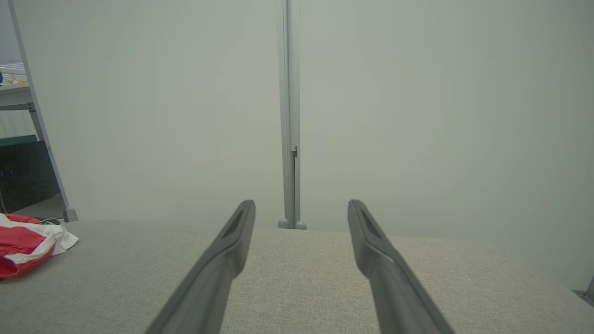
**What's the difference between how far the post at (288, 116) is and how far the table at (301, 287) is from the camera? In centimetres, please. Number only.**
41.6

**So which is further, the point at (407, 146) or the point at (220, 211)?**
point at (220, 211)

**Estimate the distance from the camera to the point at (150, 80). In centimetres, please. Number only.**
76.0

